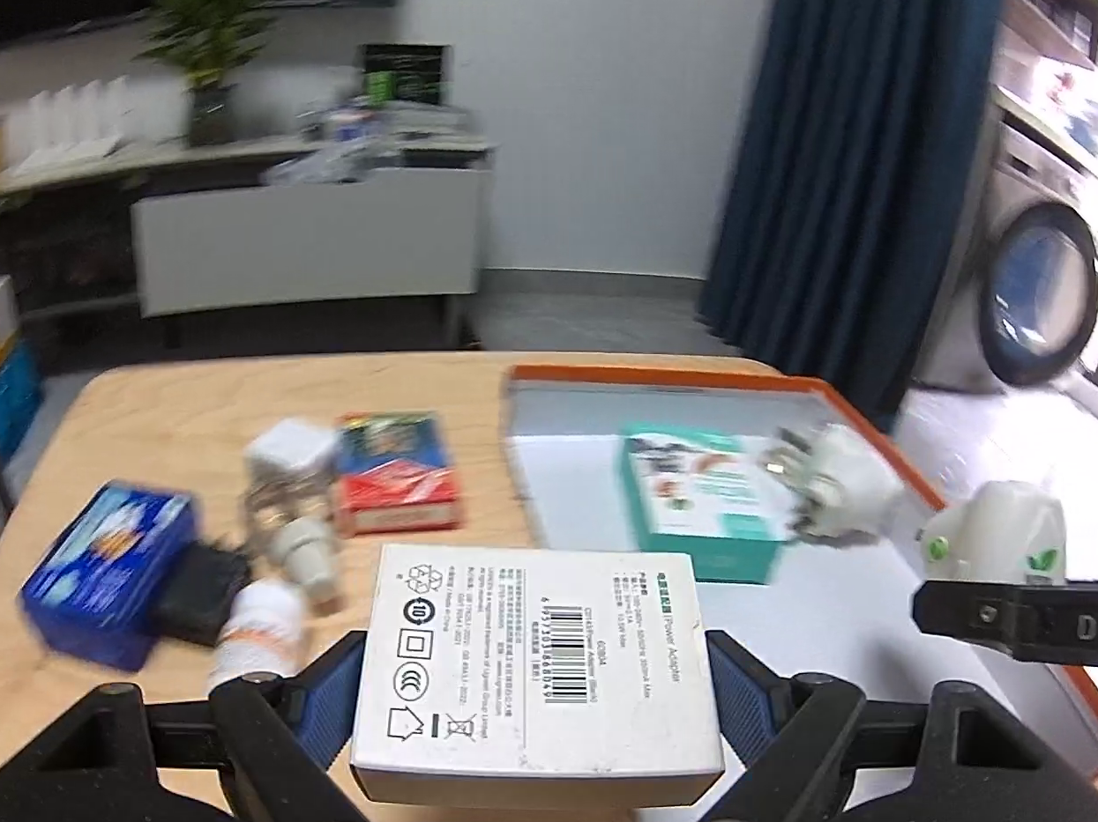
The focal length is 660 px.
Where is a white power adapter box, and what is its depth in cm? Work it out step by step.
Pixel: (537, 669)
Edges: (362, 673), (711, 686)
Span in the image = sqrt((711 - 362)^2 + (686 - 673)^2) = 349 px
Physical span: about 7.0 cm
Distance = focal length * physical span / span in the image = 660 * 7.0 / 349 = 13.2 cm
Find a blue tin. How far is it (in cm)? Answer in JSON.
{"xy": [109, 563], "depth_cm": 23.4}
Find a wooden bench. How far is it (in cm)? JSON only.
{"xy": [171, 413], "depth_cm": 38.7}
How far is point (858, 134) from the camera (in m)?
1.076
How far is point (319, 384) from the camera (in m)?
0.436
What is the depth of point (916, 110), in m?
0.955
